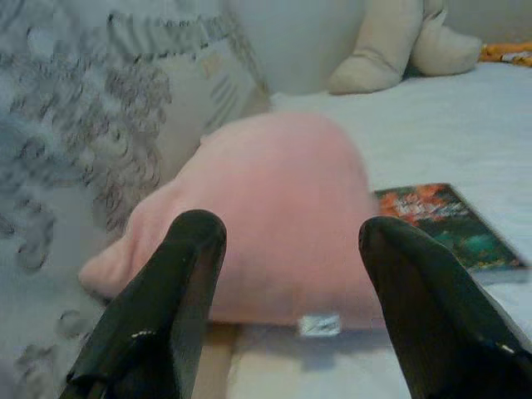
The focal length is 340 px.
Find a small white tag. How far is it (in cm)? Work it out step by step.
Location: (314, 326)
Edge pixels: (298, 326), (340, 324)
Span in the image = sqrt((340 - 298)^2 + (326 - 324)^2) = 42 px
Real span ≈ 3.1 cm
Distance from the camera = focal length * real span / span in the image = 340 * 3.1 / 42 = 25.1 cm
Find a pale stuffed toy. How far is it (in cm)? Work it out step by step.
Location: (401, 31)
Edge pixels: (355, 46), (480, 46)
Span in the image = 480 - 355 = 125 px
Real span ≈ 37.6 cm
Distance from the camera = focal length * real span / span in the image = 340 * 37.6 / 125 = 102.3 cm
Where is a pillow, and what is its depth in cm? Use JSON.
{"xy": [281, 176], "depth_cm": 32.1}
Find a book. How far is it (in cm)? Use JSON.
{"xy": [435, 208], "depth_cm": 43.1}
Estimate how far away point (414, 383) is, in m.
0.074
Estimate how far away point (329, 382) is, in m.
0.268
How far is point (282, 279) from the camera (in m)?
0.252
